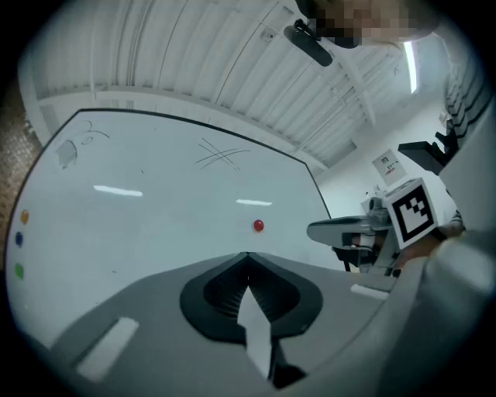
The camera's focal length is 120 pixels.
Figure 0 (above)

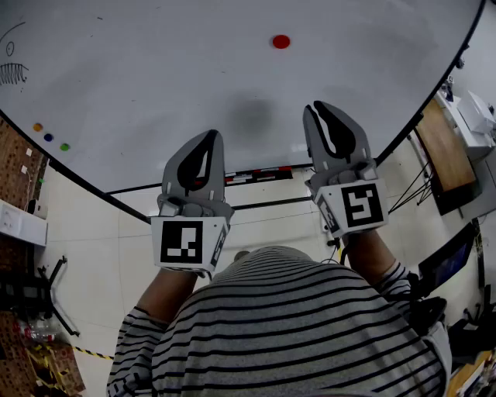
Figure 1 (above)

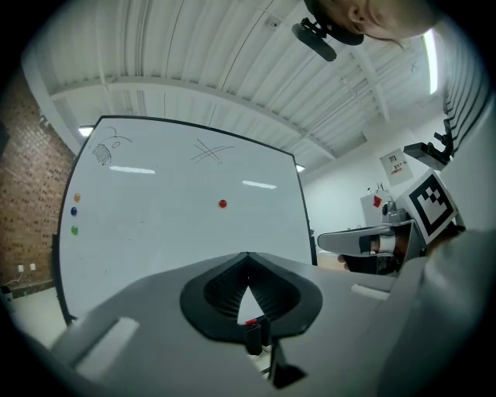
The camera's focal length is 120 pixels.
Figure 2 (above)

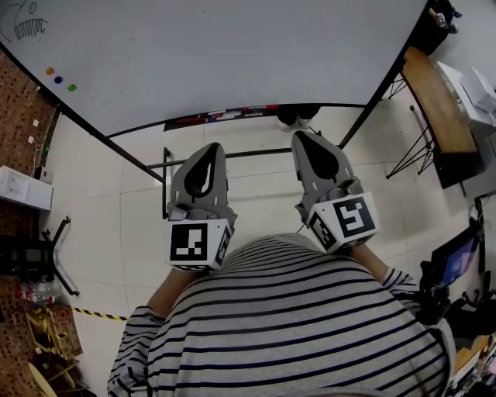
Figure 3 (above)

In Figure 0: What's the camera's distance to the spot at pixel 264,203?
about 35.2 centimetres
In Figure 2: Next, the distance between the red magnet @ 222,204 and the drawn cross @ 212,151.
about 24.9 centimetres
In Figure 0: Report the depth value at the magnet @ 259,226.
about 29.4 centimetres
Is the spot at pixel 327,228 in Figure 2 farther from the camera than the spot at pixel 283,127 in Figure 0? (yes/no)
yes
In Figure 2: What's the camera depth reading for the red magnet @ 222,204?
about 45.1 centimetres
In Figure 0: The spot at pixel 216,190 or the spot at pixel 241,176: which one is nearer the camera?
the spot at pixel 216,190
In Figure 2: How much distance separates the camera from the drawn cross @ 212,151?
about 50.0 centimetres
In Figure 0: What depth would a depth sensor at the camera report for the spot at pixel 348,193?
about 246.3 centimetres
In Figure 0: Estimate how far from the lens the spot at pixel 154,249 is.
about 16.0 centimetres
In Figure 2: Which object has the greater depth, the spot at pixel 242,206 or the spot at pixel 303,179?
the spot at pixel 303,179
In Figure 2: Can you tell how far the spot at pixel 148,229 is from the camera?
about 30.4 centimetres
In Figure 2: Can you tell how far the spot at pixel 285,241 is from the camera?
about 54.0 centimetres
